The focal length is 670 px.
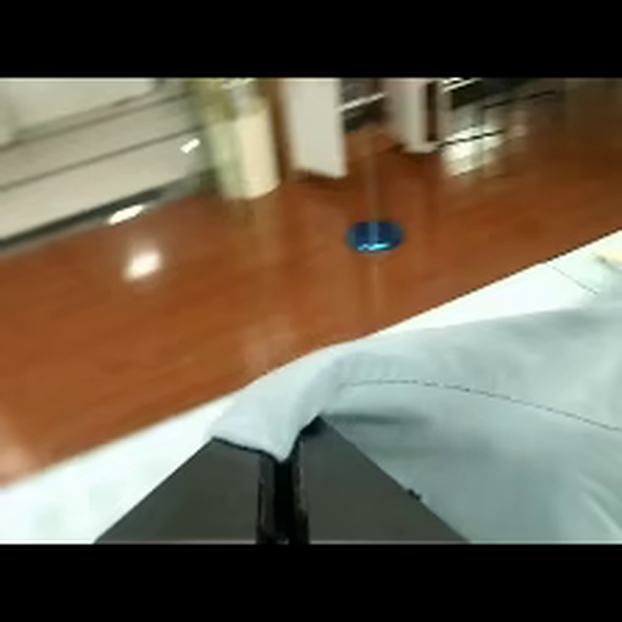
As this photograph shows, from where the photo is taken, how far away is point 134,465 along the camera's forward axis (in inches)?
37.09

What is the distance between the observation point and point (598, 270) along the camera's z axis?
45.42 inches

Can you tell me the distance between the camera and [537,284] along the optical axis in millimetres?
1140

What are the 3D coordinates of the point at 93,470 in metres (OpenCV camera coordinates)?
(-0.278, 0.211, 0.942)

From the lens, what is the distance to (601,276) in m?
1.14

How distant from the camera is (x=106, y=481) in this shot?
3.032 ft

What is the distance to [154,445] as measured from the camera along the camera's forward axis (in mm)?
967

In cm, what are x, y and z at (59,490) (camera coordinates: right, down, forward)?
(-31.9, 23.3, 92.3)

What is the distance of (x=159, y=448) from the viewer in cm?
96.0

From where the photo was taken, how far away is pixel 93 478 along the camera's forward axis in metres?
0.93

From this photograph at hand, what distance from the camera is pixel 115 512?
2.896 feet

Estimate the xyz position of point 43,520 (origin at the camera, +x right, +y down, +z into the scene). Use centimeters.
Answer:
(-32.8, 26.5, 88.6)
